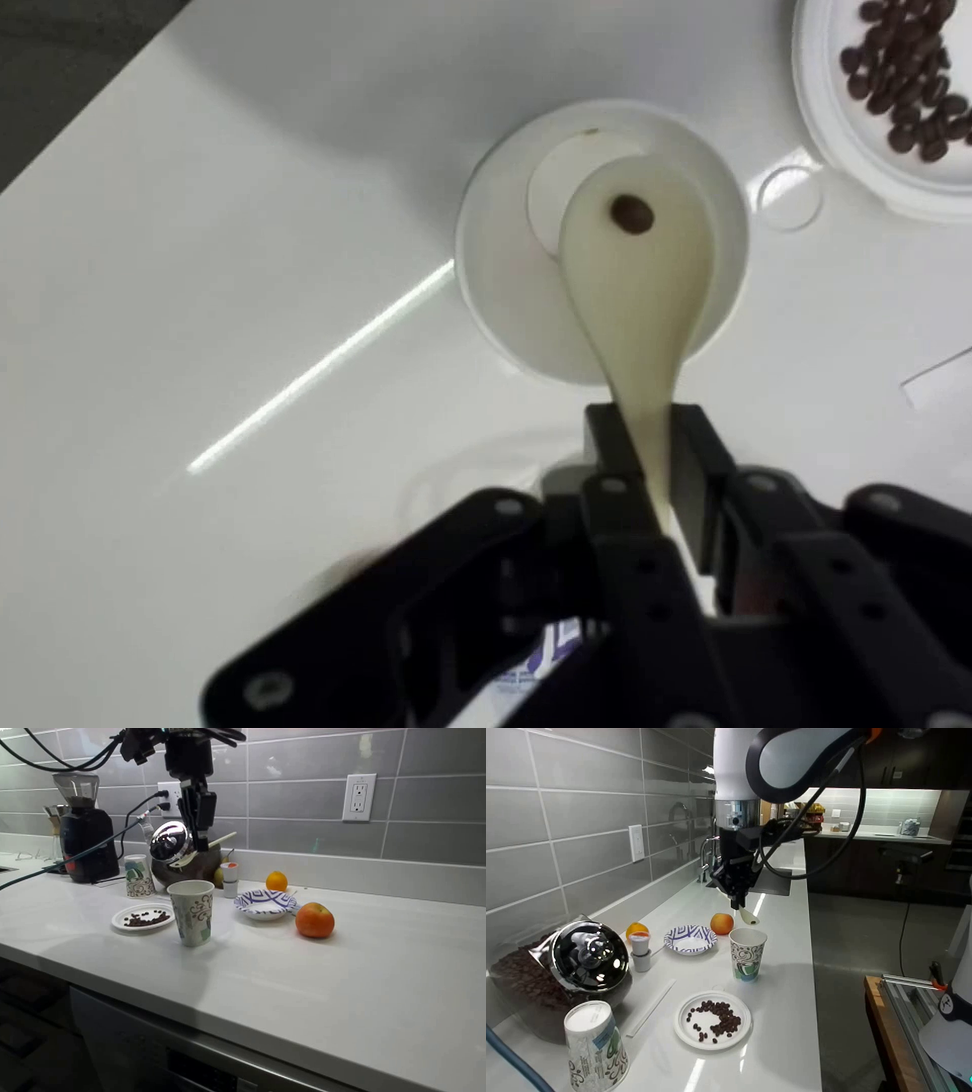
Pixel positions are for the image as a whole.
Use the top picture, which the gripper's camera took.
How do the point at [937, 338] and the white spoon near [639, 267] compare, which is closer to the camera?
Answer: white spoon near [639, 267]
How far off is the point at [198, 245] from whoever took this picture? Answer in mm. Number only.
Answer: 355
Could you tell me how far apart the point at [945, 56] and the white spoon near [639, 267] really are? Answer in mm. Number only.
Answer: 211
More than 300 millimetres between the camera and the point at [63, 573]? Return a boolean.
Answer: true
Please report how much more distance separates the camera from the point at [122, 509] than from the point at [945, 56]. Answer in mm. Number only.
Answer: 133
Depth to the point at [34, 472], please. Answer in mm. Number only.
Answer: 416
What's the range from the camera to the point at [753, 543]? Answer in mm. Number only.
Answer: 111
